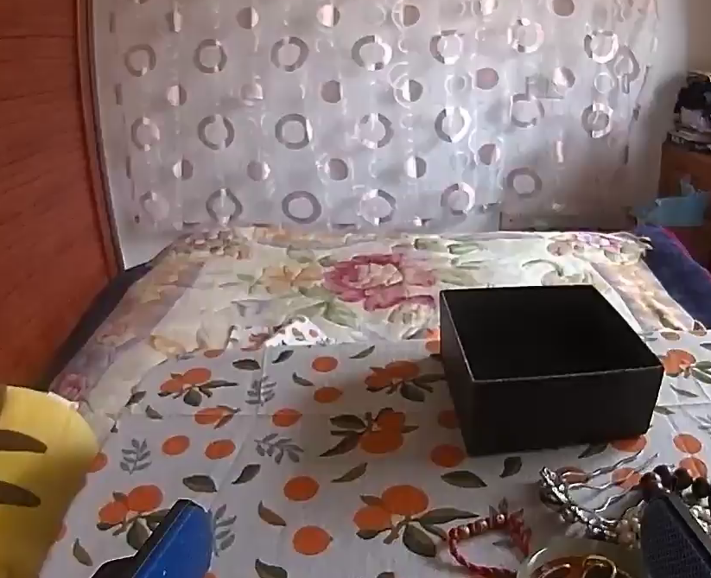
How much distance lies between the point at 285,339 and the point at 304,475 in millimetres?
646

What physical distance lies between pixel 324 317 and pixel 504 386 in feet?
2.698

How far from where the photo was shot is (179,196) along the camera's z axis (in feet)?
7.204

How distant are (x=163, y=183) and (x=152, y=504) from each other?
209.2 centimetres

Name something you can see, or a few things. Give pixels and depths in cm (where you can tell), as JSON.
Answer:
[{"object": "floral cover", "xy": [375, 275], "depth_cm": 127.5}, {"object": "silver hair comb", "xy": [569, 495], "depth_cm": 25.8}, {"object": "red cord bracelet", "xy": [482, 546]}, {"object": "black open box", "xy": [548, 369]}]

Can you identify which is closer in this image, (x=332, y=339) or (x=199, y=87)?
(x=332, y=339)

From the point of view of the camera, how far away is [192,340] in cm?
96.7

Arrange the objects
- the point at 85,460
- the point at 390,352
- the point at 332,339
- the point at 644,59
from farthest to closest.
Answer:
the point at 644,59 > the point at 332,339 > the point at 85,460 > the point at 390,352

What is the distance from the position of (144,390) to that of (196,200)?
1.921 meters

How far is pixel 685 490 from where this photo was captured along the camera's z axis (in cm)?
25.2

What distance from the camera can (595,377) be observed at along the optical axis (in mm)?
286

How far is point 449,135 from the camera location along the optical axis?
82.58 inches

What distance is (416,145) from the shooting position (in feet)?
6.936

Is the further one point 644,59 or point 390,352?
point 644,59

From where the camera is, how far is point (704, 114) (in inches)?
70.62

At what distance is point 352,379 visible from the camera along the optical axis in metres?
0.401

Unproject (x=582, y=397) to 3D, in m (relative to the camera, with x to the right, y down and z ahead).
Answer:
(0.135, 0.064, 0.292)

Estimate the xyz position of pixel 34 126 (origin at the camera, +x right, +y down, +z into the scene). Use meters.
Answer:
(-0.679, -0.355, 0.933)
